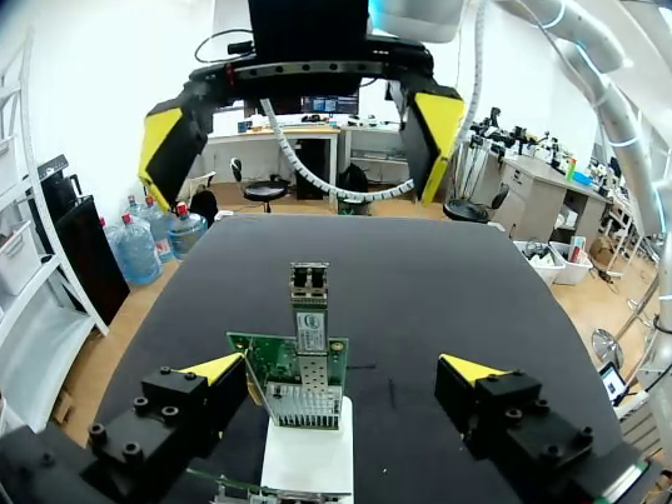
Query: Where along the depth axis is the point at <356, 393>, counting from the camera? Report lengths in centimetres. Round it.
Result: 25 cm
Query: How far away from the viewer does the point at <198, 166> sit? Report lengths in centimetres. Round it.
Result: 270 cm
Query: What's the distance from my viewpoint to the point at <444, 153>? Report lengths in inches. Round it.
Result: 4 in
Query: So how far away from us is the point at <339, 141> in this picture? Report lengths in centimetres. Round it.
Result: 227 cm
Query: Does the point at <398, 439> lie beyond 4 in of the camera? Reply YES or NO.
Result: YES
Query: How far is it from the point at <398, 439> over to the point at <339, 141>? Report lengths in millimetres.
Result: 2384 mm
